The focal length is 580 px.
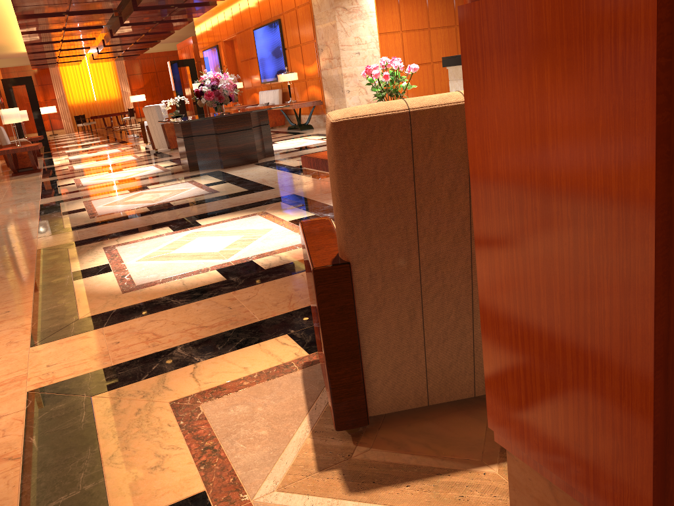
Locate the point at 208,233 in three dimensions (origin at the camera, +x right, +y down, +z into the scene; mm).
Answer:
(-997, 30, 4544)

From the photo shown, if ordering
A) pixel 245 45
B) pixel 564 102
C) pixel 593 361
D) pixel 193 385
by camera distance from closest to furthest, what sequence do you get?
pixel 564 102, pixel 593 361, pixel 193 385, pixel 245 45

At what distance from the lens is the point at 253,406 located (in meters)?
1.99

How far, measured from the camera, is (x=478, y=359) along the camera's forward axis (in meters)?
1.72

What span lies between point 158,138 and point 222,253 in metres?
9.22

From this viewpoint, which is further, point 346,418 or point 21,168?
point 21,168

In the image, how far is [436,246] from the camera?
156 cm

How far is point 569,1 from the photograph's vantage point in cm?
72

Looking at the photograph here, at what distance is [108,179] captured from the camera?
348 inches

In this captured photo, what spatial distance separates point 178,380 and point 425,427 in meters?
1.01

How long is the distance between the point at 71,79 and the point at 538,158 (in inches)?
1382

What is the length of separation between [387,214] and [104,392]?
1.41 metres

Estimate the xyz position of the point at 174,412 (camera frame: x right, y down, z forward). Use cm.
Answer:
(-56, 63, 202)

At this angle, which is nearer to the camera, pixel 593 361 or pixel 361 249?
pixel 593 361

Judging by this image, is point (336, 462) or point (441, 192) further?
point (336, 462)

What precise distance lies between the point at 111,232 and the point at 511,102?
4.74 m

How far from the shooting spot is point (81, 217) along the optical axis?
5.99 metres

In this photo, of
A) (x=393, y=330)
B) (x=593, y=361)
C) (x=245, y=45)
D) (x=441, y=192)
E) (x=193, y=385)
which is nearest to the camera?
(x=593, y=361)

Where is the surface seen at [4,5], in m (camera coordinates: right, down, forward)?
(-9.36, -6.31, 16.44)

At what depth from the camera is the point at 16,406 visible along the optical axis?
2.21 m

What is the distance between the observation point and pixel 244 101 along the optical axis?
63.7 ft

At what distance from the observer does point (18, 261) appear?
4461 millimetres

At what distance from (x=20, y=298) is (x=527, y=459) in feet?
11.0
